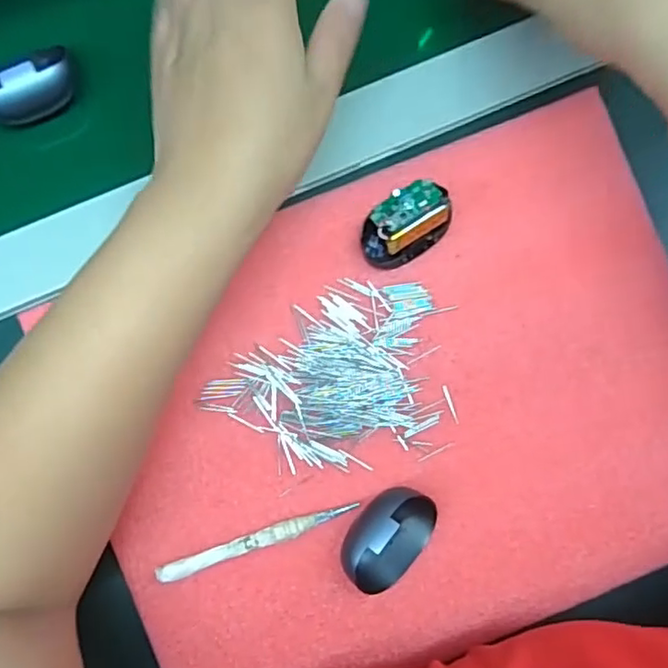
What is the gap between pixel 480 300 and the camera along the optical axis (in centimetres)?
35.4

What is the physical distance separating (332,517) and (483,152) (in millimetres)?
218

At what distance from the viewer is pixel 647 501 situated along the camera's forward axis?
0.339 meters

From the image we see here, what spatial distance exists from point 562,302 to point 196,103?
0.717 feet

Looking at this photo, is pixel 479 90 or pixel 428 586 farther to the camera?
pixel 479 90

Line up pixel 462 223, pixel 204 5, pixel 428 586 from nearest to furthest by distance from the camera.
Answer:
pixel 204 5
pixel 428 586
pixel 462 223

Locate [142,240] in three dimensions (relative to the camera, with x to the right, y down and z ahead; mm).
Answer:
(-79, -36, 262)

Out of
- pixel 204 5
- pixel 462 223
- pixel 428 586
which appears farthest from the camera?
pixel 462 223

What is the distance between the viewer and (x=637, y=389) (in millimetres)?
349

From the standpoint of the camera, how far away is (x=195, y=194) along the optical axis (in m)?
0.263

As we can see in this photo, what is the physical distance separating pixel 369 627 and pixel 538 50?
33.5 centimetres

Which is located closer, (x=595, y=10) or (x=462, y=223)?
(x=595, y=10)

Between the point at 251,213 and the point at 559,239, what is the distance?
0.187 m

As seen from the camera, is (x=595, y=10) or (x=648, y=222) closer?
(x=595, y=10)

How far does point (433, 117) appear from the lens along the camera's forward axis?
38.8 centimetres

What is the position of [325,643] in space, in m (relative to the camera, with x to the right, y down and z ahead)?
(-0.004, 0.168, 0.313)

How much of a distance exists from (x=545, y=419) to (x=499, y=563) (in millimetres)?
84

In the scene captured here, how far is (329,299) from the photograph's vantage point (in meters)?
0.347

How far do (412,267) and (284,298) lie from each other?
7.3cm

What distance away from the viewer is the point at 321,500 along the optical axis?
325 mm

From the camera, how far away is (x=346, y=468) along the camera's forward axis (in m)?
0.329

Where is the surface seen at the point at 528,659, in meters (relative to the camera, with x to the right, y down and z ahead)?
(0.083, 0.139, 0.247)

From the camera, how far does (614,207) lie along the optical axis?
0.368 m
